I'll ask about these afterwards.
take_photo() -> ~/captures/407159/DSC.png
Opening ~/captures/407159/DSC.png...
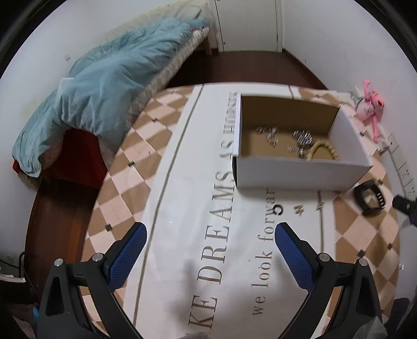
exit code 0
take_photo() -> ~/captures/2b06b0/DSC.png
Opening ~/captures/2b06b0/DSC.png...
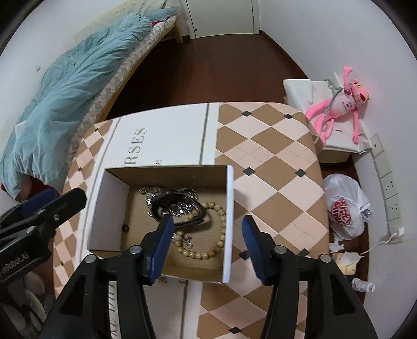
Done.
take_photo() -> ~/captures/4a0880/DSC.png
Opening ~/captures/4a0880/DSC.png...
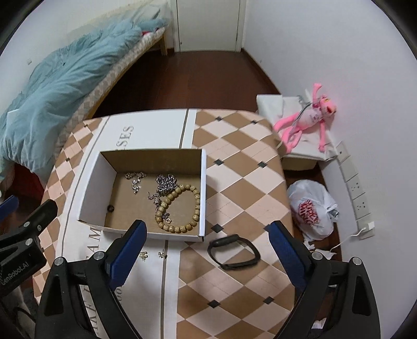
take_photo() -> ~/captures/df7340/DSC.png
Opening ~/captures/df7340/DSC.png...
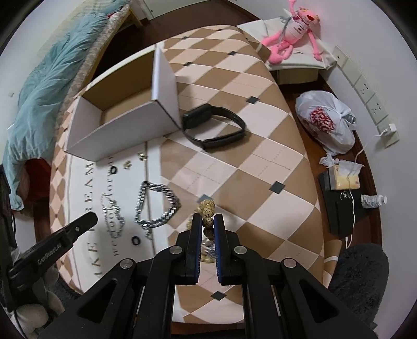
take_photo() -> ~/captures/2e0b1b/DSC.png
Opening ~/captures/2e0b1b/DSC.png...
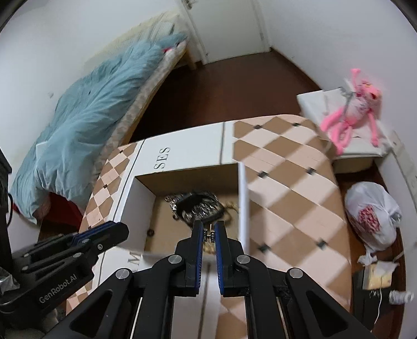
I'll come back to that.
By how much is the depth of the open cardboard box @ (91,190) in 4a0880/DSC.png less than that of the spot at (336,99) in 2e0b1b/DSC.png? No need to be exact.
432 mm
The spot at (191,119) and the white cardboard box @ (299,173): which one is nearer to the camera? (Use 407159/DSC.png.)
The white cardboard box @ (299,173)
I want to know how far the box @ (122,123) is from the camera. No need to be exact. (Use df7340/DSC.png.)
164 mm
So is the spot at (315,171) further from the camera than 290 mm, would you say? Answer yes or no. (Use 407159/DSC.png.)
No
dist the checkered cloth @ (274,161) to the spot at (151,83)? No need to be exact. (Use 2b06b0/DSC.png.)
1363 mm
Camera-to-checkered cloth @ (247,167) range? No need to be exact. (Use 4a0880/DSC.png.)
293 mm
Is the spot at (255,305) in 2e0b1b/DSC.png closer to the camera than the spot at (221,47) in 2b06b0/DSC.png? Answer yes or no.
Yes
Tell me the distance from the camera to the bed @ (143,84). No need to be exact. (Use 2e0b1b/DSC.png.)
824 mm
